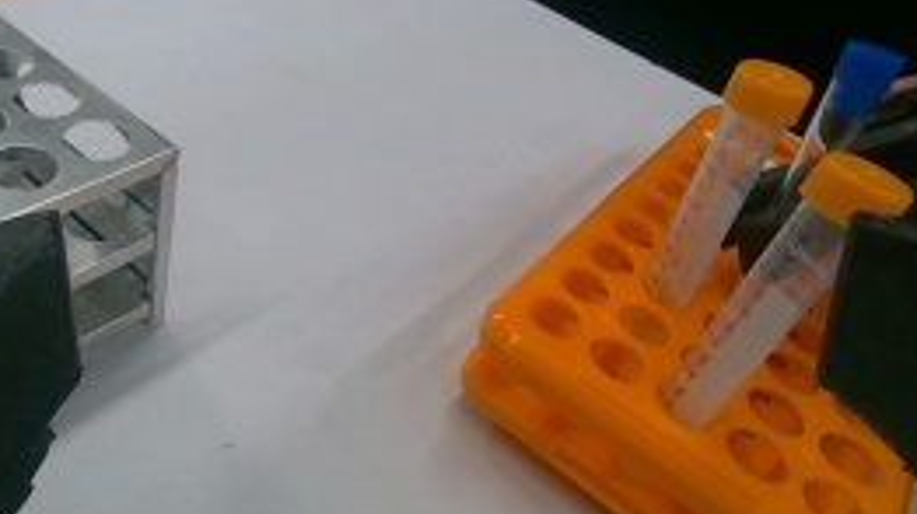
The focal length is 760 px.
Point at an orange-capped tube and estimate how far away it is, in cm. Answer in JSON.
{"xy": [848, 187], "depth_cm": 17.3}
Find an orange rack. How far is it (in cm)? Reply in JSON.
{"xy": [768, 494], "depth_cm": 20.2}
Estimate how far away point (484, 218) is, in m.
0.354
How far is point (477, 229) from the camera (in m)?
0.346
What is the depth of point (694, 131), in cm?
36.2
